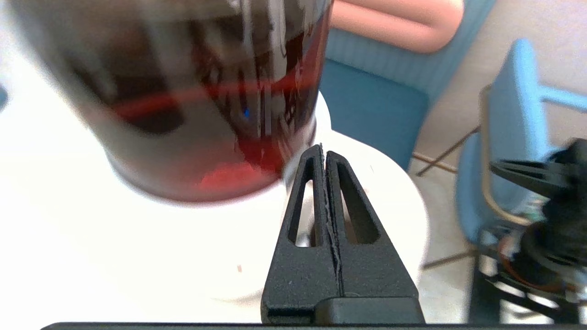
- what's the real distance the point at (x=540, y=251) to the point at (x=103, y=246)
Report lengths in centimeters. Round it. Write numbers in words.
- sixty-two centimetres
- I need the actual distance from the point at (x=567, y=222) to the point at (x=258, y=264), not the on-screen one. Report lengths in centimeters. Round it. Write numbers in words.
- thirty-five centimetres
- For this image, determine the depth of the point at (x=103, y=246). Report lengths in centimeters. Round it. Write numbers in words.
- forty-four centimetres
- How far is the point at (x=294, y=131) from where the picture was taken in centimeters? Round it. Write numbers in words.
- twenty-one centimetres
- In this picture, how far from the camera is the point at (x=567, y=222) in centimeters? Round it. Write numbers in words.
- thirty-four centimetres
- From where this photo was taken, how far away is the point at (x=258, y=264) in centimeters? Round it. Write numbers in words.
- thirty centimetres
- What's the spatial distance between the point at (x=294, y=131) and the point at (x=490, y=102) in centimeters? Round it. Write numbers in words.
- ninety-four centimetres
